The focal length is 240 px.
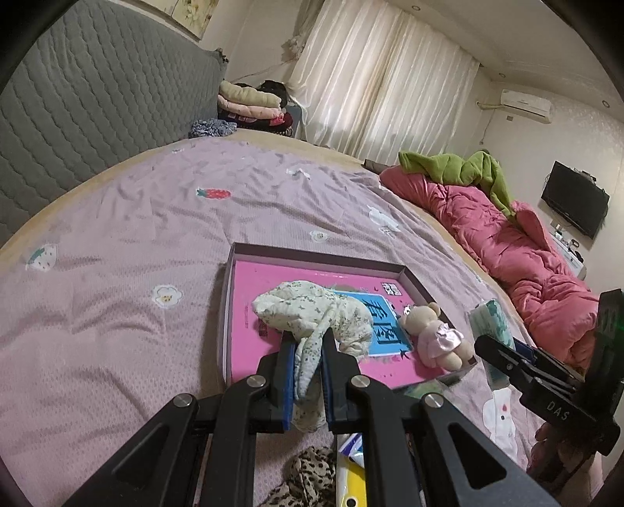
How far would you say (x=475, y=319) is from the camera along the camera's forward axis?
158 millimetres

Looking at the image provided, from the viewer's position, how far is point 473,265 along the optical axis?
26.89 inches

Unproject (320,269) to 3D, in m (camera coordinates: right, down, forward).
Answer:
(0.017, -0.005, 0.371)

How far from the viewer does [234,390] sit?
69 millimetres

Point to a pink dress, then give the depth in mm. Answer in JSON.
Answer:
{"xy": [432, 331], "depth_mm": 264}

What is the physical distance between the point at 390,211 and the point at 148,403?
2.464 feet

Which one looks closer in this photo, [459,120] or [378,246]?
[378,246]

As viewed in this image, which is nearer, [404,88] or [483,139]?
[404,88]

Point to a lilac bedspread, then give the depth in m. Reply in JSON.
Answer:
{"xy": [117, 272], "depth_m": 0.222}

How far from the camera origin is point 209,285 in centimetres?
27.6

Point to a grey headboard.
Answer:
(78, 98)

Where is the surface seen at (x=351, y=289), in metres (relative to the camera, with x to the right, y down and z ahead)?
(0.062, 0.025, 0.356)

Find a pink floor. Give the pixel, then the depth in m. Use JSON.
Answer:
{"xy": [268, 280], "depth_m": 0.318}

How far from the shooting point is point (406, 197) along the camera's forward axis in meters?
1.020

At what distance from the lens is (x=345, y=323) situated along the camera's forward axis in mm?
119

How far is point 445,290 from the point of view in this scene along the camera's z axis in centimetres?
42.9

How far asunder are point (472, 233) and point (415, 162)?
1.372 feet

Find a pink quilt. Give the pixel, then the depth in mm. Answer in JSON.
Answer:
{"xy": [507, 250], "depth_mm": 657}

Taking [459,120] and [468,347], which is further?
[459,120]

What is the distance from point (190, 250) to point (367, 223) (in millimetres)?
413

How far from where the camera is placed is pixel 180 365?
7.26 inches

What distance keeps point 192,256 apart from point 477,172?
3.945ft

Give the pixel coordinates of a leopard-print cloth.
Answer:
(307,479)
